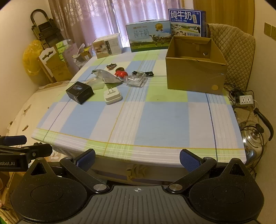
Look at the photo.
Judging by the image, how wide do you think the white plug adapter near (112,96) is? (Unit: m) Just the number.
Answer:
0.059
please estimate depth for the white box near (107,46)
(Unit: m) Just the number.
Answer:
0.749
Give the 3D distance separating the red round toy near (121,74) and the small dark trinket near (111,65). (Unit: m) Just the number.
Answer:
0.159
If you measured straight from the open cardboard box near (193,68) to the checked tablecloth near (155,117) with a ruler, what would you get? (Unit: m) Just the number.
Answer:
0.206
